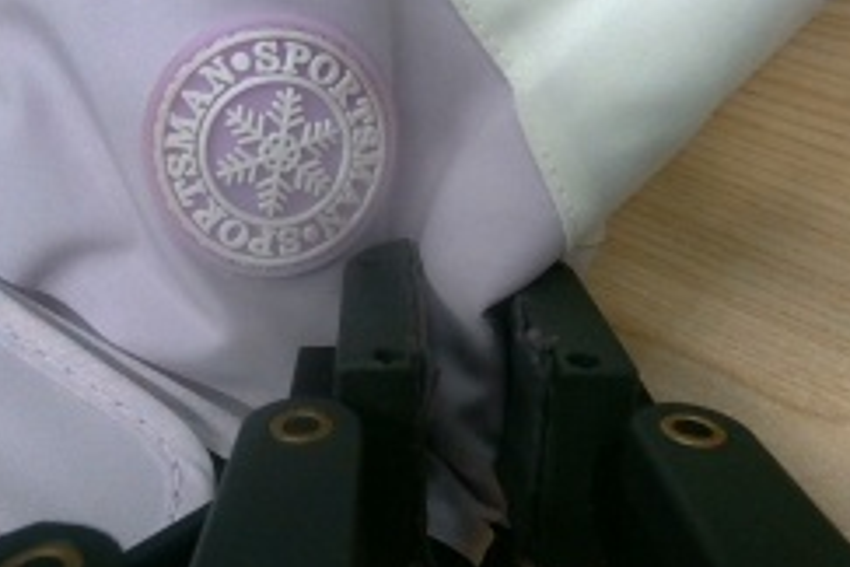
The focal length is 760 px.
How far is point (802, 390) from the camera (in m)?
0.12
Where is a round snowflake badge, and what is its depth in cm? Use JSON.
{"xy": [271, 148], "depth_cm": 8.9}
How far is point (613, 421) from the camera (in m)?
0.08
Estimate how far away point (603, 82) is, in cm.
9.1
